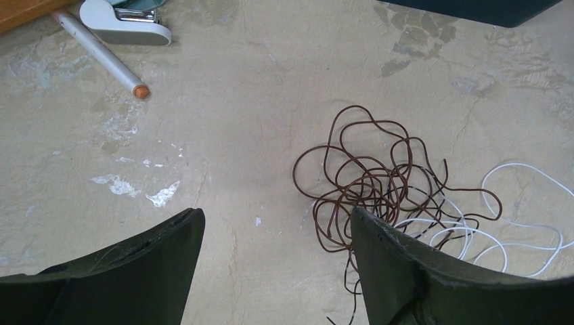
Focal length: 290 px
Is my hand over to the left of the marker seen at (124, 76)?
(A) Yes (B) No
B

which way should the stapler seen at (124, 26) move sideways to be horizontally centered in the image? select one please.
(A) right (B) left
A

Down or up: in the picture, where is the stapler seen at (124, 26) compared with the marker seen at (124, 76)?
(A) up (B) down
A

